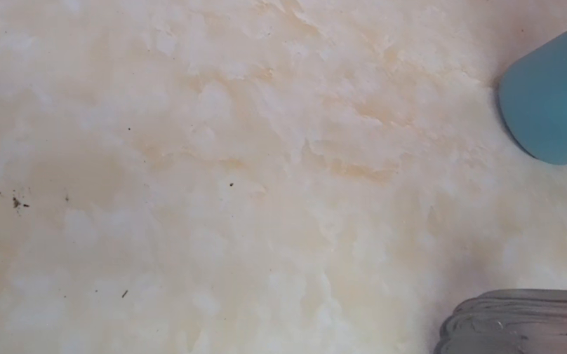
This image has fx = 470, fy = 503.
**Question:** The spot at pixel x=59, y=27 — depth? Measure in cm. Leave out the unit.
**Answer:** 29.2

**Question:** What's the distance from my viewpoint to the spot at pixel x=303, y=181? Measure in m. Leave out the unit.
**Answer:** 0.329

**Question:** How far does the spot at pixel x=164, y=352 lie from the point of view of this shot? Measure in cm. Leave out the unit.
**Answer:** 25.9

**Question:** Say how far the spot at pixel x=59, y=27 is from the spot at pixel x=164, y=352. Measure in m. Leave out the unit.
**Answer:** 0.198

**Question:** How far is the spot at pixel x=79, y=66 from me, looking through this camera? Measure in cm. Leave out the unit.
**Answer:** 28.9

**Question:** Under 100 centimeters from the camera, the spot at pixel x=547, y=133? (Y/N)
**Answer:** Y.

